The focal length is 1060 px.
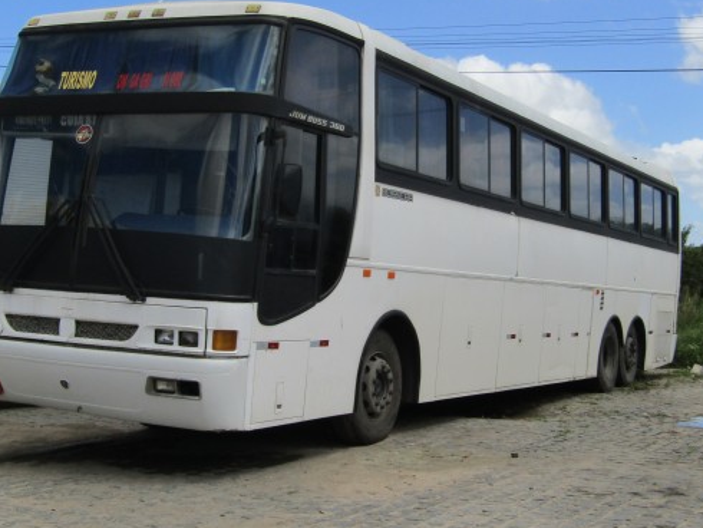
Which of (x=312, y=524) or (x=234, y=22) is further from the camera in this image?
(x=234, y=22)

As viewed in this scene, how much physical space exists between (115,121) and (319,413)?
9.25ft

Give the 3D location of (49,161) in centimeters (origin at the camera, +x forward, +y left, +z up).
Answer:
(830, 238, 81)

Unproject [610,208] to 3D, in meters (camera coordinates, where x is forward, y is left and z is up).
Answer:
(16.68, -4.05, 0.87)

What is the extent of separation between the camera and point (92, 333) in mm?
7877

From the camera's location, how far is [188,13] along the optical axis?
8244mm

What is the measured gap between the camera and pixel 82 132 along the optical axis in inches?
322

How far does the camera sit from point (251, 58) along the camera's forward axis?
26.3 ft

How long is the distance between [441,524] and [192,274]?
245 centimetres

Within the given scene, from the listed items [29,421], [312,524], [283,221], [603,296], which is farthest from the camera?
[603,296]

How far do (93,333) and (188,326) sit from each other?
832mm

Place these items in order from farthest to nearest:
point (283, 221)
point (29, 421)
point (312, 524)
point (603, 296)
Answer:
point (603, 296) > point (29, 421) > point (283, 221) > point (312, 524)

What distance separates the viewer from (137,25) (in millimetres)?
8395

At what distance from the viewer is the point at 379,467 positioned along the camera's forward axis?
8793mm

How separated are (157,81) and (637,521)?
15.4 feet

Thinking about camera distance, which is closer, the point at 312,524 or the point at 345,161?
the point at 312,524

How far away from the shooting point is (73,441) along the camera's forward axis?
9.94 metres

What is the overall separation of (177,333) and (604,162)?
10489 mm

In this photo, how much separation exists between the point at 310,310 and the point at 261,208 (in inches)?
41.9

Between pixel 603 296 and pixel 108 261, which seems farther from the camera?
pixel 603 296

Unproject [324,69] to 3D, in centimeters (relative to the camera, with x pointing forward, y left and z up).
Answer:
(875, 22, 161)

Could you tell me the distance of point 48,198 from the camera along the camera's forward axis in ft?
26.8

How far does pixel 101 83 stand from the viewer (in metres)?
8.30
